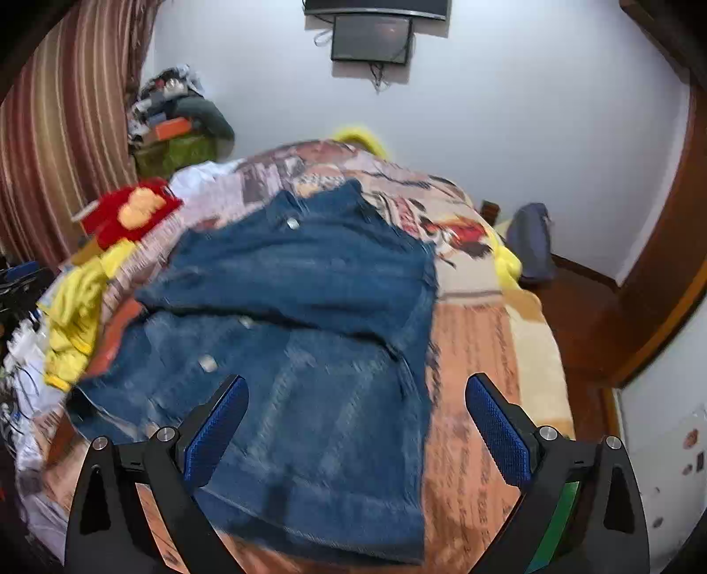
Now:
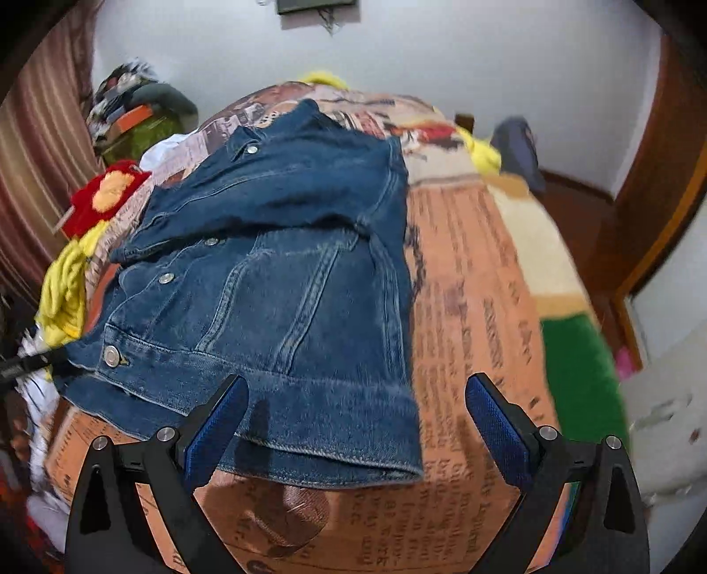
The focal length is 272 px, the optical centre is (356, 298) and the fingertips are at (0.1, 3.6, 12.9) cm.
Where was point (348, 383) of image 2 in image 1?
[379, 502]
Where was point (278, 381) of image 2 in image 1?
[323, 494]
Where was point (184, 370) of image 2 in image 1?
[238, 471]
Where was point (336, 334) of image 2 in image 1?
[368, 455]
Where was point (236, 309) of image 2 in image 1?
[283, 418]
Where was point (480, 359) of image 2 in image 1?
[473, 478]
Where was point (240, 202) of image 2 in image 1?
[281, 291]
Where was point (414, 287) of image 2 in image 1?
[430, 410]
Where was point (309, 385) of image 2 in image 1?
[349, 501]
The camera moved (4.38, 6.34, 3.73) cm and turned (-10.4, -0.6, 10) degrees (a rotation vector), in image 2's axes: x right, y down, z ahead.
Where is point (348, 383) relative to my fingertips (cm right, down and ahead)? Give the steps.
Same point in image 1: (379, 502)
Lens distortion: too large to triangulate
Estimated depth ≈ 14.2 cm
Right of the camera ≈ -0.4 cm
Down from the camera ≈ 4.6 cm
Offset = (right, down, depth) − fingertips = (-0.4, 4.6, 14.2) − (0.1, 3.6, 12.9) = (-0.5, 1.0, 1.3) cm
Would the fingertips close on that exact spot? maybe
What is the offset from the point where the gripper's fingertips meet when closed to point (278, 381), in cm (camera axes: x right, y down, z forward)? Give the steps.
Same point in image 1: (323, 494)
Lens distortion: too large to triangulate
Estimated depth ≈ 13.9 cm
Right of the camera ≈ -4.3 cm
Down from the camera ≈ 4.5 cm
Offset = (right, down, depth) − fingertips = (-4.3, 4.5, 13.9) − (0.1, 3.6, 12.9) = (-4.4, 0.9, 1.0) cm
Would the fingertips close on that exact spot? maybe
